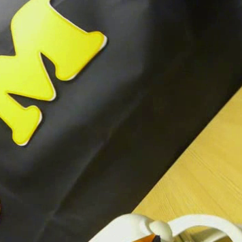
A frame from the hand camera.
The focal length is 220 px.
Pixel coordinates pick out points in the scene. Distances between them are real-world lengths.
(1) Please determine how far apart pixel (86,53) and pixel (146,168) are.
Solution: 32.7cm
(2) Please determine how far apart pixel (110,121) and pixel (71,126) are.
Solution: 8.7cm
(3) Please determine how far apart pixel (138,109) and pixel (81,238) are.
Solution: 43.5cm
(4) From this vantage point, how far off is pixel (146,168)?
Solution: 51.0cm
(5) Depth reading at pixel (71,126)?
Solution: 45.3cm
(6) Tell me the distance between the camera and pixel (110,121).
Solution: 46.8cm
